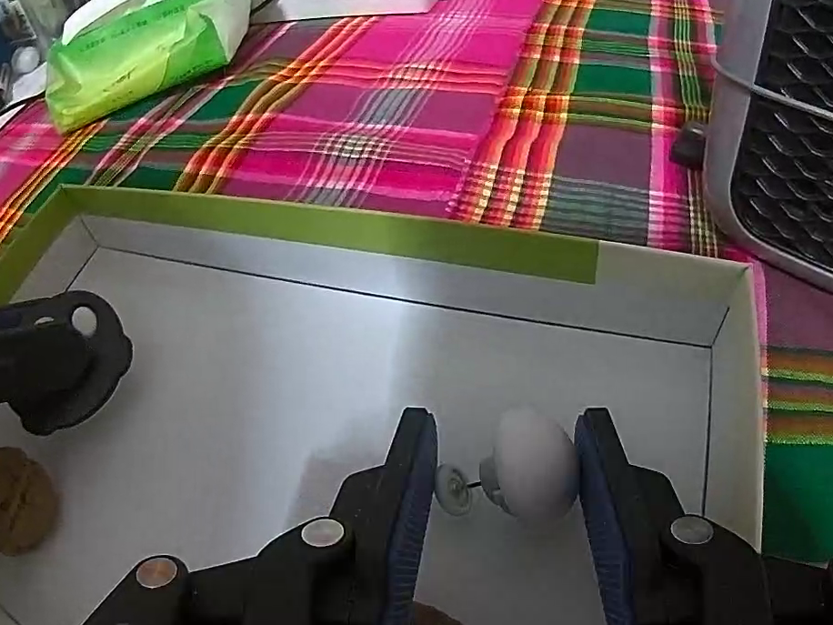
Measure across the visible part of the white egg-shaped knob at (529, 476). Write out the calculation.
True size ≈ 2.3 cm
Edge pixels: (513, 516), (555, 418)
Size in the image = √((555 - 513)² + (516 - 418)²) = 107 px
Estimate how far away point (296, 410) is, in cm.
14.3
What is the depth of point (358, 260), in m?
0.155
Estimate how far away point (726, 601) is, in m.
0.061
